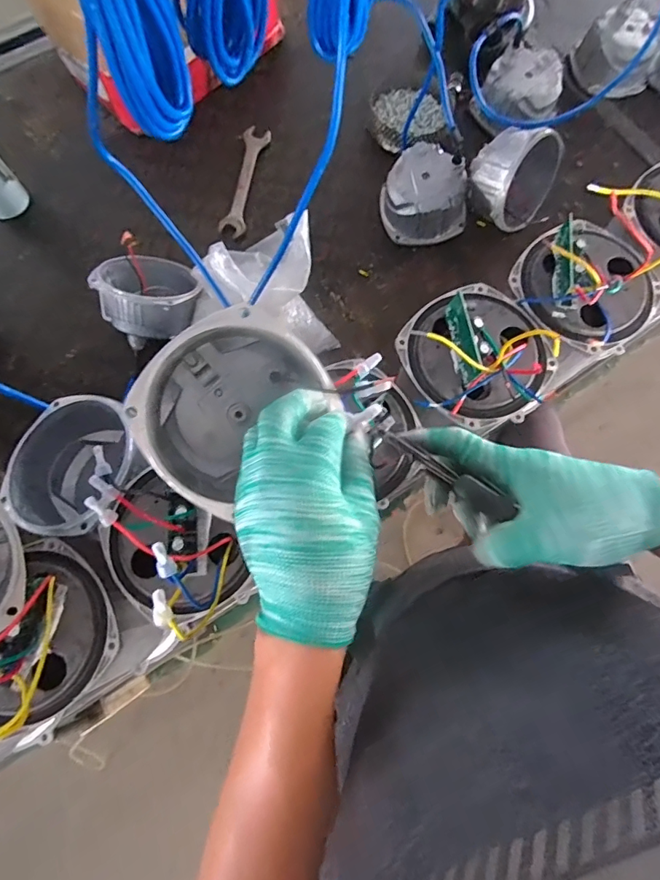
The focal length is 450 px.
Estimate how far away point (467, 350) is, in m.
0.371
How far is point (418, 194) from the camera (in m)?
0.658
